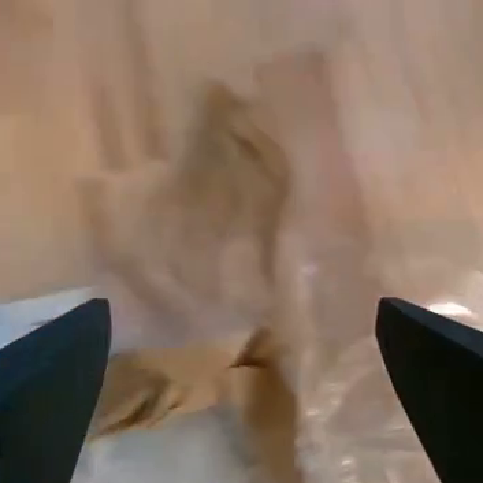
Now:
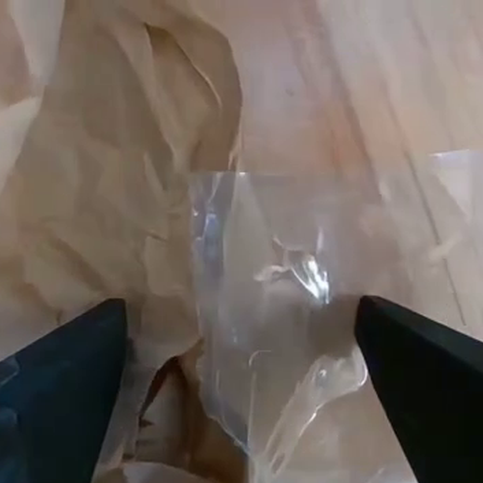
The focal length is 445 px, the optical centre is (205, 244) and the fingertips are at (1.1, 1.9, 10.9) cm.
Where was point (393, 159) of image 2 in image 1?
[383, 224]
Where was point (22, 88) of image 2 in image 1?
[157, 153]
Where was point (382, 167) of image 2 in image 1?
[376, 229]
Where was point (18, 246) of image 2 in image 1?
[137, 253]
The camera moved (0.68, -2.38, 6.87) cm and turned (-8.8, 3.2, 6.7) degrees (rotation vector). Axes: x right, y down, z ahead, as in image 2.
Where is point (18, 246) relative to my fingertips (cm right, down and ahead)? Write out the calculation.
Match in image 1: (137, 253)
Lens distortion: small
With the camera's turn undone = (137, 253) rotated by (8.8, -3.2, -6.7) degrees = (108, 194)
Disparity in x = 108 - 18 = 90 px
Pixels from centre = 108 - 205 = -97 px
Depth = (focal length * move right - pixels from centre * move ahead) / disparity = (445 * 0.68 - (-97) * 6.87) / 90 = (302.6 - (-666.39)) / 90 = 968.99 / 90 = 10.8 cm
Right of the camera = (x - centre x) * depth / focal length = (18 - 205) * 10.8 / 445 = -4.5 cm
Down from the camera = (y - centre y) * depth / focal length = (246 - 244) * 10.8 / 445 = 0.0 cm
Offset = (right, down, depth) - fingertips = (-4.5, 0.0, 10.8) - (1.1, 1.9, 10.9) = (-5.6, -1.9, -0.1) cm
Is that point where the fingertips would close? no
